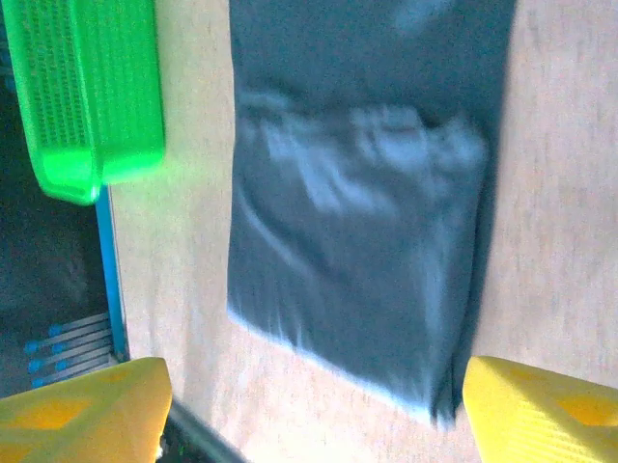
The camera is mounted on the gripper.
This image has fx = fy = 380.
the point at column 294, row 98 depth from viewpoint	11.9 in
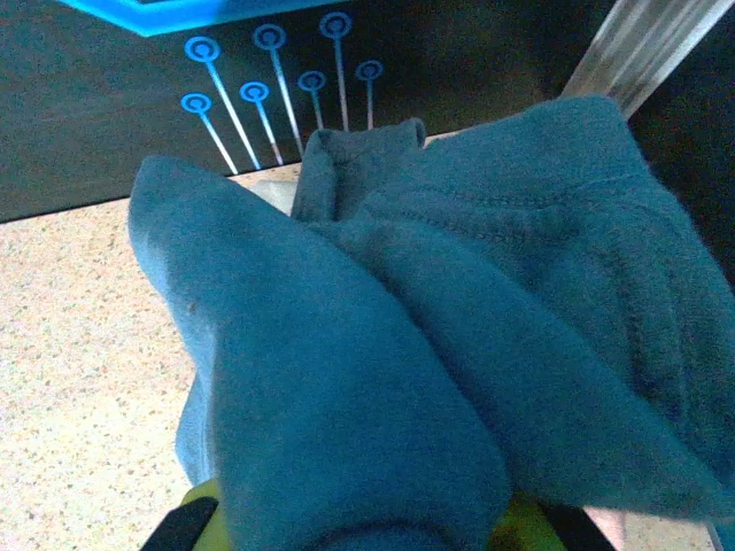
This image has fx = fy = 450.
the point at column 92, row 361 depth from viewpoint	12.6 in
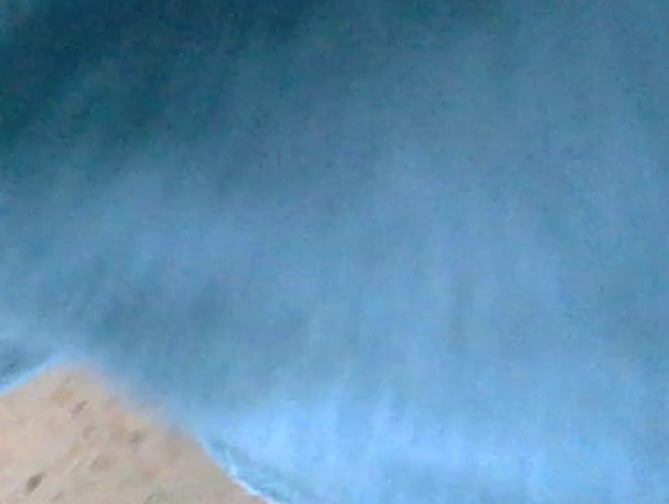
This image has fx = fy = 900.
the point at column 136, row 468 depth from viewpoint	5.6 in
